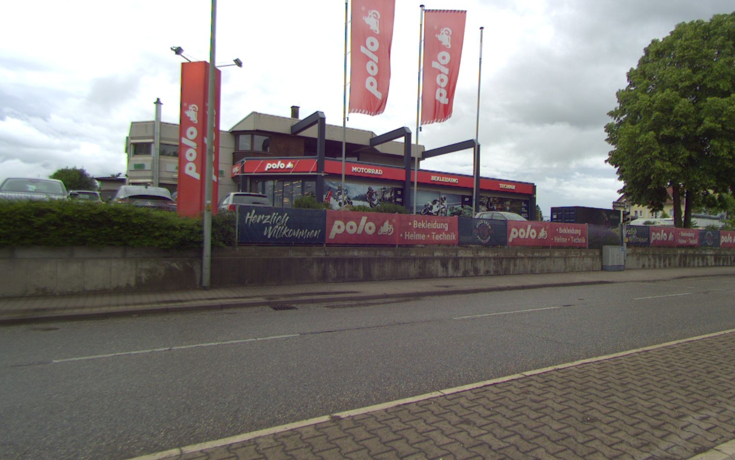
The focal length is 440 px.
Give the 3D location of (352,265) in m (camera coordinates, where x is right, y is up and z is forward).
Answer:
(-0.45, -1.04, 13.32)

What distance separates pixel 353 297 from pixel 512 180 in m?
32.6

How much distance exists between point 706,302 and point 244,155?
28241 mm

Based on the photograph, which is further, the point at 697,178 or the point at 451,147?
the point at 451,147

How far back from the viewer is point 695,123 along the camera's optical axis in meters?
29.8

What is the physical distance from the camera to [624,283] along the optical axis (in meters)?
14.1

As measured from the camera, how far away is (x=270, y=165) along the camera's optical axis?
31.0 meters

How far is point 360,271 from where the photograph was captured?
13.5 metres

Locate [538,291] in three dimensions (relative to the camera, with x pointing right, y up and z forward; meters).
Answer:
(4.70, -1.61, 11.97)

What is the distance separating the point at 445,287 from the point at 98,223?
8.62 meters

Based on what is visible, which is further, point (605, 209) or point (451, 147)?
point (451, 147)

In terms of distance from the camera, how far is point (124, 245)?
415 inches

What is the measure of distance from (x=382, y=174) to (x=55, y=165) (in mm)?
67300

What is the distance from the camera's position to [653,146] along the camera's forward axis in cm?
3070

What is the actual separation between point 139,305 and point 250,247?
3.66 m

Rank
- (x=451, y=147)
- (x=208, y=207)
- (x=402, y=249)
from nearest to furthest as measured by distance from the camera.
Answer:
(x=208, y=207)
(x=402, y=249)
(x=451, y=147)

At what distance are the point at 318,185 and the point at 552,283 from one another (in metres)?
19.1

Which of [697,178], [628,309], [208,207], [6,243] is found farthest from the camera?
[697,178]

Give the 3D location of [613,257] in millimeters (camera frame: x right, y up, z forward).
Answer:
(11030, -1185, 19397)

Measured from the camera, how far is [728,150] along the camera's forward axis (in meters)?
29.3

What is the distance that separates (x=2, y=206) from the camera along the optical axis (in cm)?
943

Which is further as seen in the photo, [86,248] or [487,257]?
[487,257]

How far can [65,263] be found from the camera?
9.89 metres
